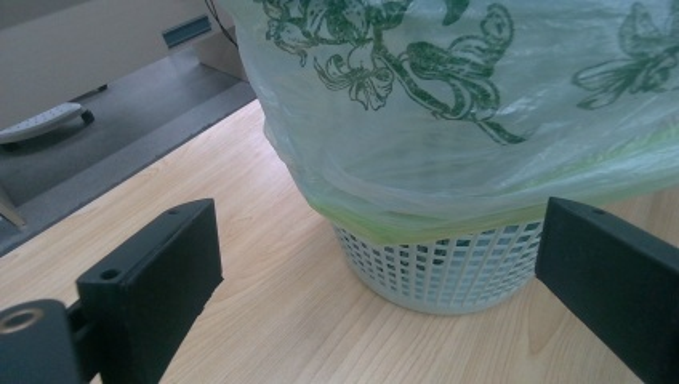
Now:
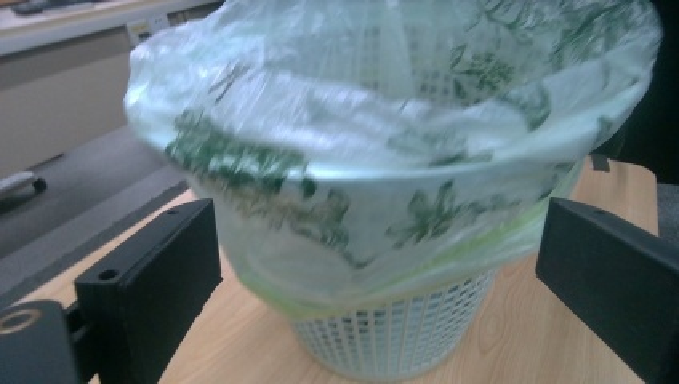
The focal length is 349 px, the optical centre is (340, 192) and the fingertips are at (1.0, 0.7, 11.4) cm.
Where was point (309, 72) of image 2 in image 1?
out of view
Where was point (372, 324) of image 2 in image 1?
[450, 255]
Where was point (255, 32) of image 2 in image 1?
out of view
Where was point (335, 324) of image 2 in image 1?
[407, 252]
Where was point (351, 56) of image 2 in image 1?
out of view
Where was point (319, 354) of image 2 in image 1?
[375, 280]
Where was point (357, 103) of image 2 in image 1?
out of view
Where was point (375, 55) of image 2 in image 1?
out of view
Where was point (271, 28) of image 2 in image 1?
out of view
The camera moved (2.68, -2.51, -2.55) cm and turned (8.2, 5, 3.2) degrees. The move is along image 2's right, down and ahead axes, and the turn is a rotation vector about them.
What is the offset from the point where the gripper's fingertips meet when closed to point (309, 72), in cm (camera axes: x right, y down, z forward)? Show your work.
In image 1: out of view, so can't triangulate
Estimated depth ≈ 30.7 cm
Right of the camera = (x − centre x) × depth ÷ focal length = (309 − 340) × 30.7 ÷ 349 = -2.7 cm
Down from the camera = (y − centre y) × depth ÷ focal length = (72 − 192) × 30.7 ÷ 349 = -10.6 cm
Offset = (right, down, depth) − fingertips = (-2.7, -10.6, 30.7) − (1.0, 0.7, 11.4) = (-3.7, -11.3, 19.3) cm
Between the fingers? no
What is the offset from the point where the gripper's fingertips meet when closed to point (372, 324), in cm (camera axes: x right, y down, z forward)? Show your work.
In image 1: (450, 255)
Lens distortion: small
Without the rotation = (450, 255) rotated by (-8.2, -5, -3.2) degrees = (425, 301)
Parallax in x = 425 − 372 = 53 px
Pixels from centre = 425 − 340 = 85 px
Depth = (focal length × move right − pixels from centre × move ahead) ÷ parallax = (349 × 2.68 − 85 × (-2.55)) ÷ 53 = (935.32 − (-216.75)) ÷ 53 = 1152.07 ÷ 53 = 21.7 cm
Right of the camera = (x − centre x) × depth ÷ focal length = (372 − 340) × 21.7 ÷ 349 = 2.0 cm
Down from the camera = (y − centre y) × depth ÷ focal length = (324 − 192) × 21.7 ÷ 349 = 8.2 cm
Offset = (right, down, depth) − fingertips = (2.0, 8.2, 21.7) − (1.0, 0.7, 11.4) = (1.0, 7.5, 10.3) cm
Between the fingers? no
